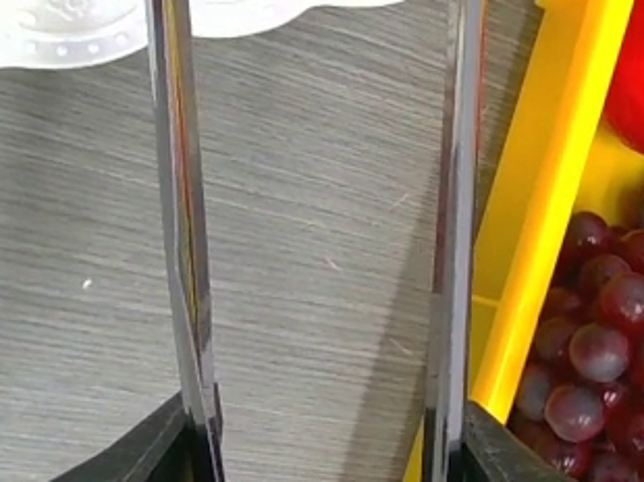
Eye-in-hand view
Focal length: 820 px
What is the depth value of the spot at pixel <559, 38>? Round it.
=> 33 cm
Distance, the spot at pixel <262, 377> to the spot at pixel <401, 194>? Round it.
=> 9 cm
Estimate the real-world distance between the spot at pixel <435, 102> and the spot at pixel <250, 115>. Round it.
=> 8 cm
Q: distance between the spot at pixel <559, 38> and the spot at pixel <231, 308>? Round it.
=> 17 cm
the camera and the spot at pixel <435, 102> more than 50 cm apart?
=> no
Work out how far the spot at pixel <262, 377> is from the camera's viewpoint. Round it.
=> 32 cm
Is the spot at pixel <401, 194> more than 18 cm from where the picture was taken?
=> yes
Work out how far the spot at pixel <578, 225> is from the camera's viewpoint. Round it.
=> 33 cm
